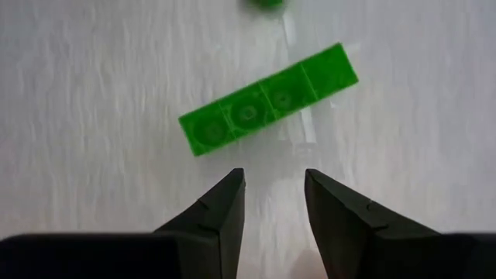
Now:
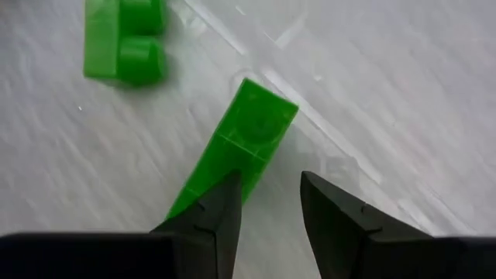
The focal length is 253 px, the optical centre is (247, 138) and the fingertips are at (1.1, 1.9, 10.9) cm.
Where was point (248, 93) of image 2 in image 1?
[328, 57]
